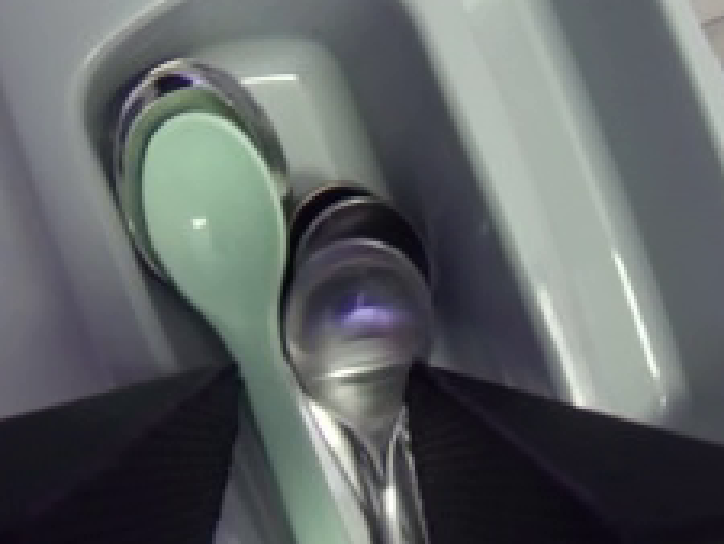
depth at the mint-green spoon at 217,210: 5 in.
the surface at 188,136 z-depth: 5 in.
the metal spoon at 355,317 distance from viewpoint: 5 in.
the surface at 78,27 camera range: 4 in.
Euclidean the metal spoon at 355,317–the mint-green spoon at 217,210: 1 in.
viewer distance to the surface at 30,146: 4 in.
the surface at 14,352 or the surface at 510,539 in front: The surface at 510,539.
